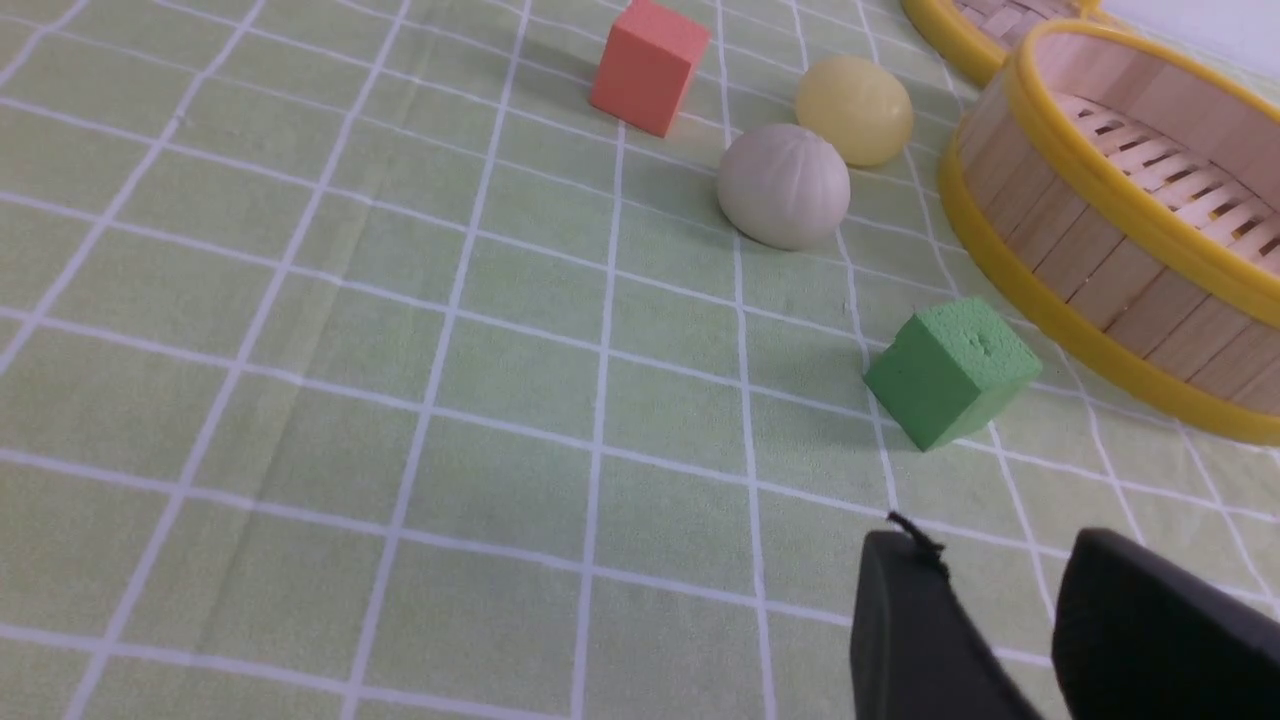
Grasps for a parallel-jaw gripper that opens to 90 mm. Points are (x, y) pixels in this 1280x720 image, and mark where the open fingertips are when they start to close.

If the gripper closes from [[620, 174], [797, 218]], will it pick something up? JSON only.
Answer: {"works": false, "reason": "finger_hits_object"}

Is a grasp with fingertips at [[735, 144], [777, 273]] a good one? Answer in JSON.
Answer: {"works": true}

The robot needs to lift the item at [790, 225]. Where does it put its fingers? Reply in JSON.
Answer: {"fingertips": [[684, 172], [851, 216]]}

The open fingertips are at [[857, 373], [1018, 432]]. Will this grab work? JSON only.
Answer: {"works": true}

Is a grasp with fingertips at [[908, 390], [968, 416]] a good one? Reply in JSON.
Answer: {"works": false, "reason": "too_narrow"}

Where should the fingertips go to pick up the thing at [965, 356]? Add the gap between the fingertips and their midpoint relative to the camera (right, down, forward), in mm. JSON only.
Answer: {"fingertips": [[836, 375], [1032, 408]], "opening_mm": 78, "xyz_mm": [99, 7, 307]}

